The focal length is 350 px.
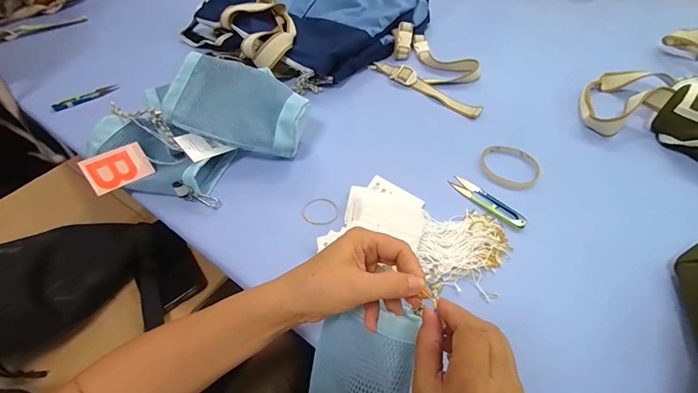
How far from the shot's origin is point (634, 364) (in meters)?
0.35

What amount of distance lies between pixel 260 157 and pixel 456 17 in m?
0.64

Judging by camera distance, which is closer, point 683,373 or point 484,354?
point 484,354

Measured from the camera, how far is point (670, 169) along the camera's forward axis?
522 millimetres

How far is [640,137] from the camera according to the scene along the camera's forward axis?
57.0cm

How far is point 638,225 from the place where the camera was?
0.47 m

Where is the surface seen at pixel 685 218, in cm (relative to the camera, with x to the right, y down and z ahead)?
(44.4, 2.9, 46.3)

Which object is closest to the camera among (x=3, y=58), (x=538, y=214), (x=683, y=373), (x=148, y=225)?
(x=683, y=373)

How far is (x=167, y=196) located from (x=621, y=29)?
1.00 metres

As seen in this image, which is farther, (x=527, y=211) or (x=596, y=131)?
(x=596, y=131)

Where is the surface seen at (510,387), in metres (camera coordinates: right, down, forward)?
(0.100, 0.119, 0.217)

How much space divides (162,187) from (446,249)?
0.41 metres

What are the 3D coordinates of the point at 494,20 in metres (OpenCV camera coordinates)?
(0.362, -0.438, 0.873)

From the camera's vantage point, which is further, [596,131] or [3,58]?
[3,58]

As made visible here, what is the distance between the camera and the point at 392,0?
2.418 feet

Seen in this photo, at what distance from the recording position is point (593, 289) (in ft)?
1.35

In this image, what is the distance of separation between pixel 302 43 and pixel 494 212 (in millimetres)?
500

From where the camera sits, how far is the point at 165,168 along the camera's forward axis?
534 millimetres

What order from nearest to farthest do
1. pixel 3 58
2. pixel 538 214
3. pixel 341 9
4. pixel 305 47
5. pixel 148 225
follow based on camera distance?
pixel 538 214, pixel 148 225, pixel 305 47, pixel 341 9, pixel 3 58

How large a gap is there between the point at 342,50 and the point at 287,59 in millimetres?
109

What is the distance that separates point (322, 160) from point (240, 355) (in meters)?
0.35

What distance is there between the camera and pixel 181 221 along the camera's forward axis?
0.51 meters

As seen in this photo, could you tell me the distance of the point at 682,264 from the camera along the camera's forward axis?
401 millimetres
